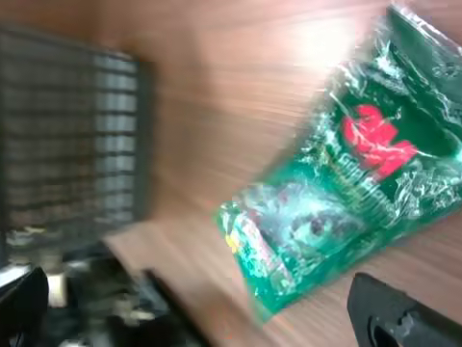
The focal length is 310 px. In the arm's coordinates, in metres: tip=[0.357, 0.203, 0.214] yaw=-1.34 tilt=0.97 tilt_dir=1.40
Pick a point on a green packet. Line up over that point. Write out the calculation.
Green packet: at (400, 152)
Where the gripper would land: (442, 204)
Offset right in the image ≈ -0.027 m
Offset up in the image ≈ 0.037 m
Image right, in the arm's axes = (cos(yaw), sin(yaw)) = (cos(-1.34), sin(-1.34)) = (0.229, -0.973)
Image up, in the arm's axes = (-sin(yaw), cos(yaw)) = (0.973, 0.229)
Move = offset right × image right + offset up × image up = -0.027 × (0.229, -0.973) + 0.037 × (0.973, 0.229) = (0.030, 0.035) m
Goal = tip + move = (0.357, 0.203) + (0.030, 0.035) = (0.387, 0.238) m
Distance to move = √(0.030² + 0.035²) = 0.046 m
Lined up already (within 0.02 m)? 0.046 ≥ 0.02, so no
